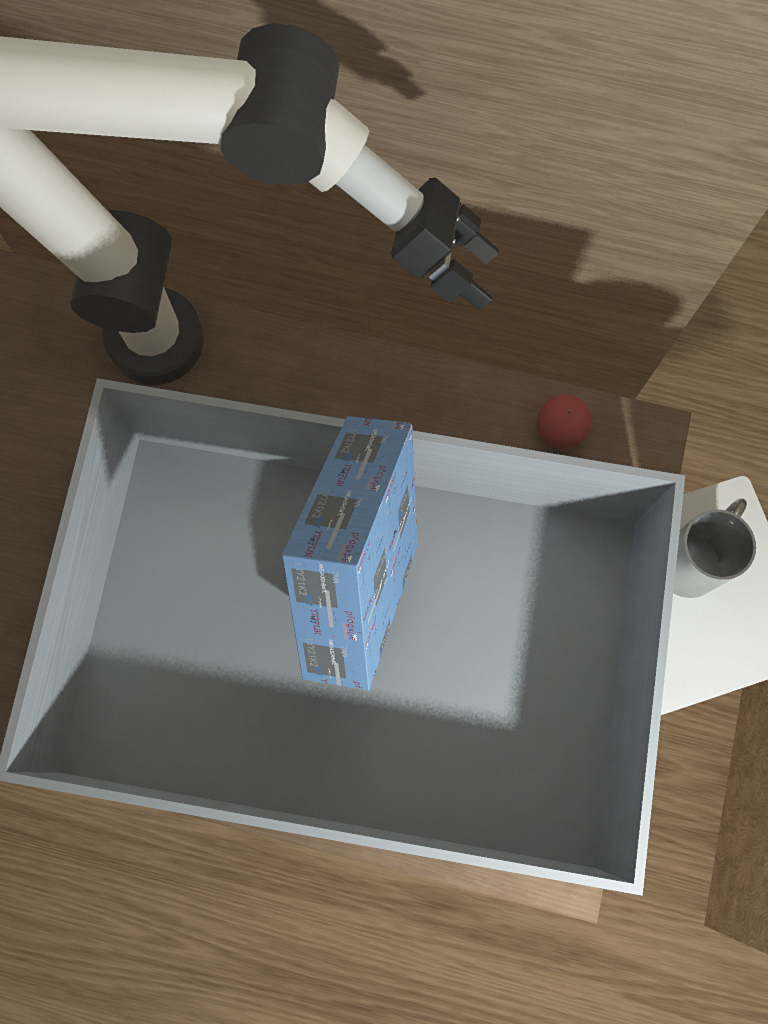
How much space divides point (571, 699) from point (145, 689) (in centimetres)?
46.9

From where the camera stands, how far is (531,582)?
3.838 feet

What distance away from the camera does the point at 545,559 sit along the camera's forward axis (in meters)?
1.177

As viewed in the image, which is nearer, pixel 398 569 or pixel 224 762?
pixel 398 569

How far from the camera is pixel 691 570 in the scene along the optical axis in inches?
42.41

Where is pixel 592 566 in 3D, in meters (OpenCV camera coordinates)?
(0.237, 0.062, 1.175)

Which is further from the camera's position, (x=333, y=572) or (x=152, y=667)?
(x=152, y=667)

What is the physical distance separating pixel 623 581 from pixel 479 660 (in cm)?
18.8

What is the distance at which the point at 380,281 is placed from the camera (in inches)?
60.79

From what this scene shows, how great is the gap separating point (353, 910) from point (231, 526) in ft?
2.700

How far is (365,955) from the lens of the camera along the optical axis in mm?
1673

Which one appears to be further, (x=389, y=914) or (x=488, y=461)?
(x=389, y=914)

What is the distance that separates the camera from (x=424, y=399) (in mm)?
1227

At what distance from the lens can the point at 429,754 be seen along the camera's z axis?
3.680 feet

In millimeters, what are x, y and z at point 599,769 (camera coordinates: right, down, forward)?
(234, 279, 1120)

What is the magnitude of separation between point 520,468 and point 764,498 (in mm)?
972

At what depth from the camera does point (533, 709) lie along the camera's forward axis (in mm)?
1135
